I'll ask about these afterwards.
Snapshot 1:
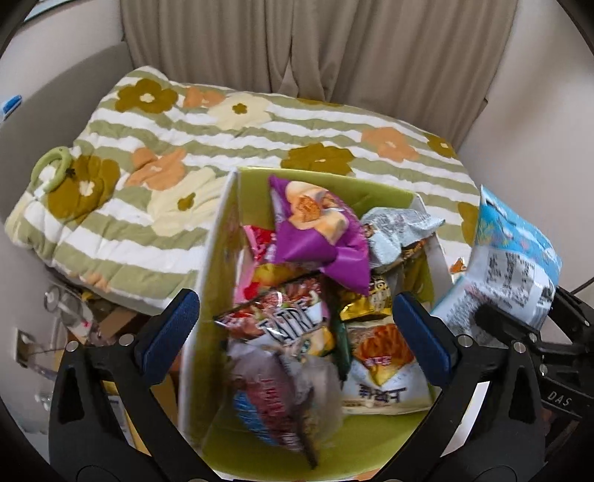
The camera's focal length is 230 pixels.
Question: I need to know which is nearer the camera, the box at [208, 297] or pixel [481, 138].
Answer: the box at [208, 297]

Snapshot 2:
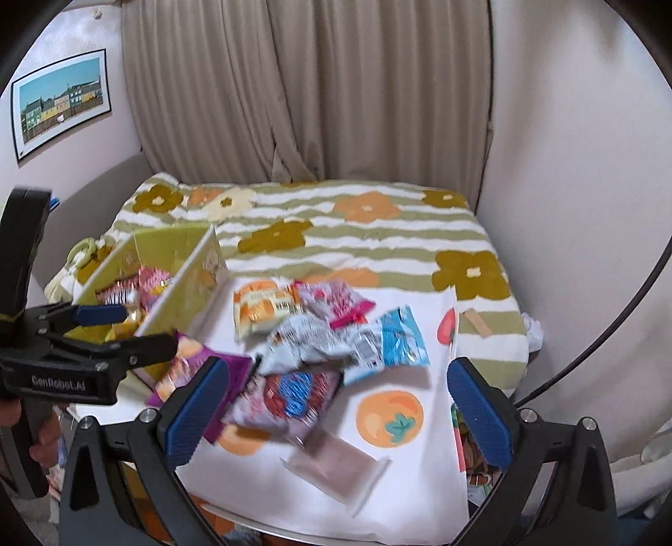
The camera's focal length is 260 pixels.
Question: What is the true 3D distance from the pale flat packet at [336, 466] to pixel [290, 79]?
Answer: about 1510 mm

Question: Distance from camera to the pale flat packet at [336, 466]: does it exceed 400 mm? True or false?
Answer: false

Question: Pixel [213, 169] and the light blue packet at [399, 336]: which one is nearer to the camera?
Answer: the light blue packet at [399, 336]

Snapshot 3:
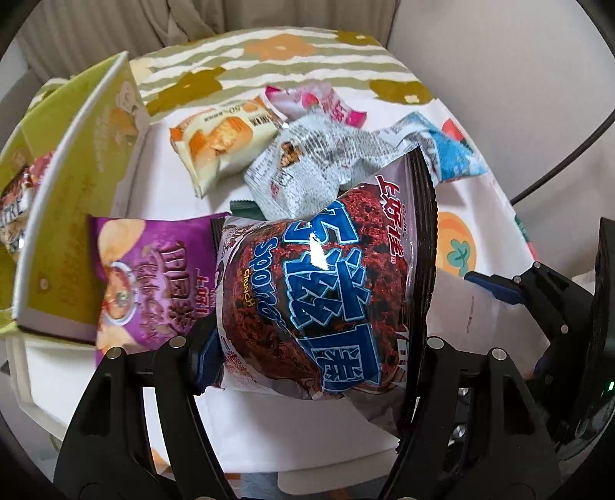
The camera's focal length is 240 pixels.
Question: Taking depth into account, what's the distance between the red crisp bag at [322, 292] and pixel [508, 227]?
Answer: about 246 mm

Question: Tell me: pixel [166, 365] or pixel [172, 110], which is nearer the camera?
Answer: pixel [166, 365]

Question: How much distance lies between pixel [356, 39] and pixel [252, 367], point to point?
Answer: about 1299 mm

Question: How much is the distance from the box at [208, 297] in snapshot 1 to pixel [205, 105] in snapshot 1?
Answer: about 1045 mm

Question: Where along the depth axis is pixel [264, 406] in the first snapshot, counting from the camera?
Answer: about 131 mm

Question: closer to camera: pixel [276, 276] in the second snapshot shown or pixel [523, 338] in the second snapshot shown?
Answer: pixel [523, 338] in the second snapshot shown

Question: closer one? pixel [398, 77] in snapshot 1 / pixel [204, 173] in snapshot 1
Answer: pixel [204, 173] in snapshot 1

